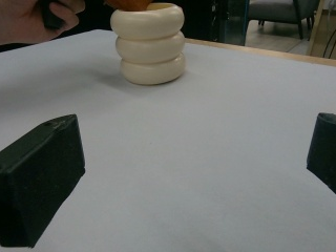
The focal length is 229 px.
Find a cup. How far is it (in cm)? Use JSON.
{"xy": [150, 44], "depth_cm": 30.4}
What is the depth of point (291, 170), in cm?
18.6
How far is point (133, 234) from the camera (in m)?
0.149
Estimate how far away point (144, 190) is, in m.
0.178
